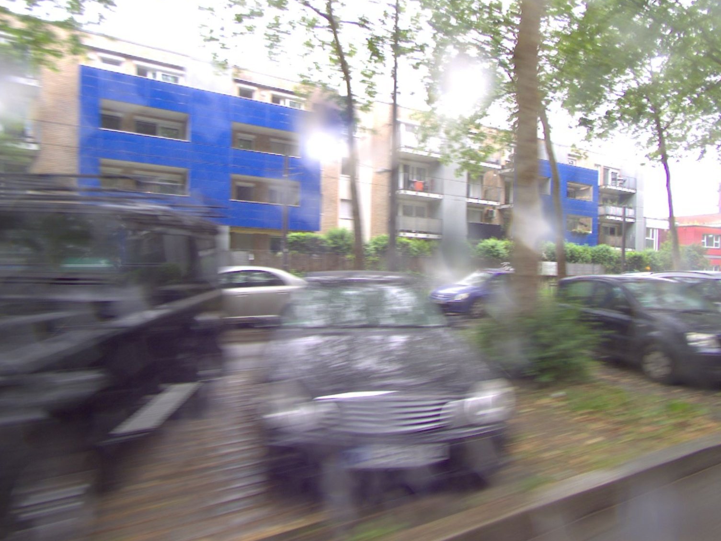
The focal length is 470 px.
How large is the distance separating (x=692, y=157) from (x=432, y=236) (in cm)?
1611

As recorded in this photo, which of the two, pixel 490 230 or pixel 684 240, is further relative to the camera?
pixel 684 240

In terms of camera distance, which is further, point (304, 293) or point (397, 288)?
point (397, 288)

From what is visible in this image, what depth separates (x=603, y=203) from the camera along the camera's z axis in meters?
45.6

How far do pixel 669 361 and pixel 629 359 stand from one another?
1.35 m

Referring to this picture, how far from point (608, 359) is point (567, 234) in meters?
37.2

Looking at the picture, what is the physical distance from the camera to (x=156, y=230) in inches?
150

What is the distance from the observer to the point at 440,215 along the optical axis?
34.1 m

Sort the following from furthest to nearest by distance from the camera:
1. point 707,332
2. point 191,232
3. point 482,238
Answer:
point 482,238 > point 707,332 > point 191,232

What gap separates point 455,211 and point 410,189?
4.22 meters

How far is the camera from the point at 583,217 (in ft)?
144

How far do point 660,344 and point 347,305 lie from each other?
4.46 meters

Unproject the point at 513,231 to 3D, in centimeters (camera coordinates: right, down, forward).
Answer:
(198, -49, 628)

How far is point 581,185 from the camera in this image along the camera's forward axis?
44.5 meters

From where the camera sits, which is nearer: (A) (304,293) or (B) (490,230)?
(A) (304,293)

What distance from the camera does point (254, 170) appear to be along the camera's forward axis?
89.5ft

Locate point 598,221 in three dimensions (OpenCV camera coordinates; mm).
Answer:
(23130, -4618, 47582)

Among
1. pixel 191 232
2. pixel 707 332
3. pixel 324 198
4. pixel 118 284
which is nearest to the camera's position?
pixel 118 284

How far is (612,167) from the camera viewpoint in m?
49.0

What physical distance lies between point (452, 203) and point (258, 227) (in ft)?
47.9

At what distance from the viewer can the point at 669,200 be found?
1001 inches

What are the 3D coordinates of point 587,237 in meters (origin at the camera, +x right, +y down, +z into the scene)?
(20.32, -2.82, 43.83)

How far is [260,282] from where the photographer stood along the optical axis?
11.3m
